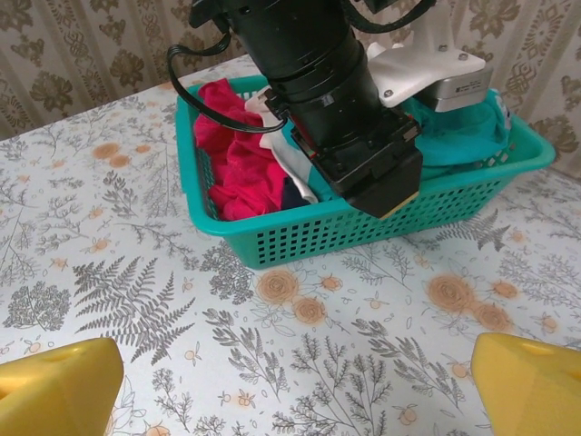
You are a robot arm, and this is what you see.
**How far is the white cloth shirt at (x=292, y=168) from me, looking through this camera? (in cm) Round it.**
31 cm.

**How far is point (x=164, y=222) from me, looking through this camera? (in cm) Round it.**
43 cm.

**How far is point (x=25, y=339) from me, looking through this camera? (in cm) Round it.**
32 cm.

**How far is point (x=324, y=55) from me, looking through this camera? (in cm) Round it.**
18 cm.

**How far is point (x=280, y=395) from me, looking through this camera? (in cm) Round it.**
29 cm.

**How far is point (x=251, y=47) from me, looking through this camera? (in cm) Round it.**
18 cm.

